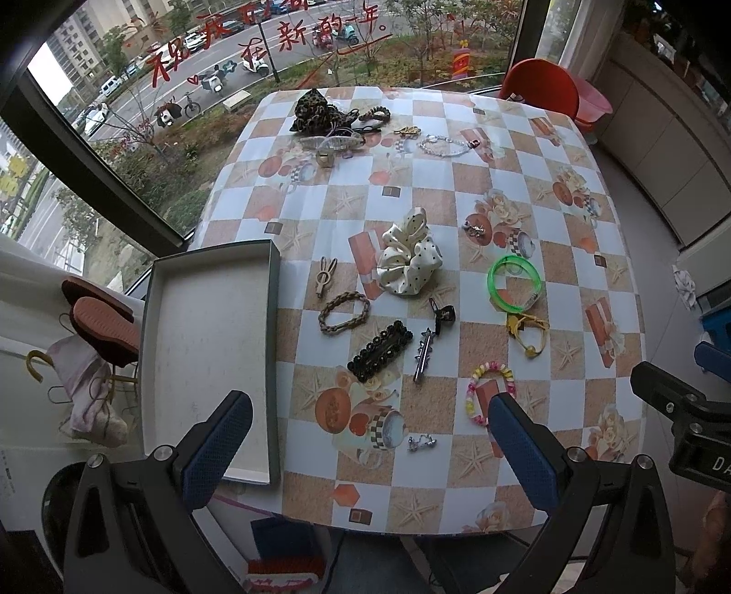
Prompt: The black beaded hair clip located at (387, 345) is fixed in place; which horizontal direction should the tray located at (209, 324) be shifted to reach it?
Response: right

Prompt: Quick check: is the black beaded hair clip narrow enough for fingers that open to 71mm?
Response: Yes

